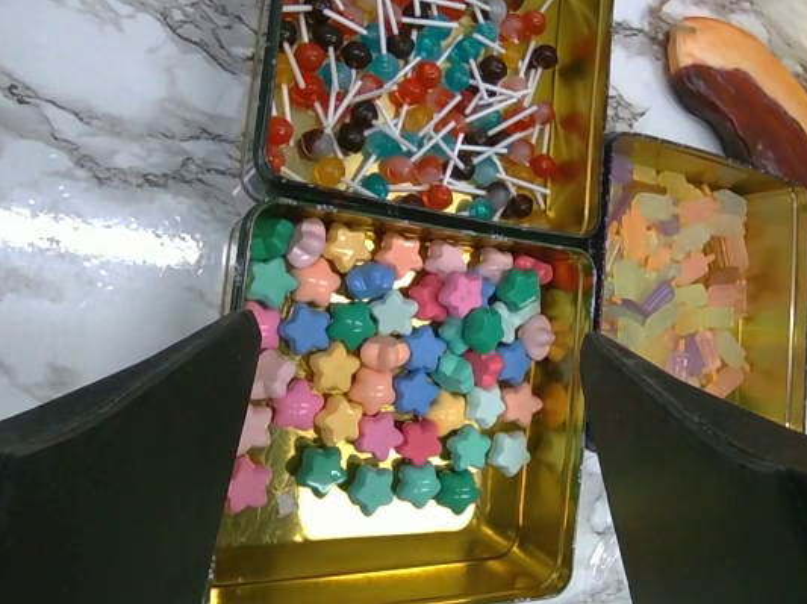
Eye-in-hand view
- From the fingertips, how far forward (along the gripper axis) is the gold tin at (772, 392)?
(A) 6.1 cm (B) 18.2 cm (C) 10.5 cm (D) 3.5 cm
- (C)
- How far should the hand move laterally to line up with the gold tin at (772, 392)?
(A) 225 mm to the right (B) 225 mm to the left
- (A)
